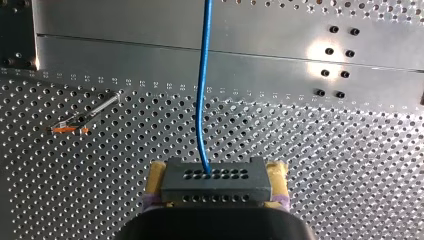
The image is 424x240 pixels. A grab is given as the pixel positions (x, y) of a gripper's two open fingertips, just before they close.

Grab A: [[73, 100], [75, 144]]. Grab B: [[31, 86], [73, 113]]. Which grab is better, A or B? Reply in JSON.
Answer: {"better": "A", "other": "finger_hits_object"}

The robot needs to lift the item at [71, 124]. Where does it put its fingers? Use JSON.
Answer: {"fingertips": [[55, 111], [98, 133]]}

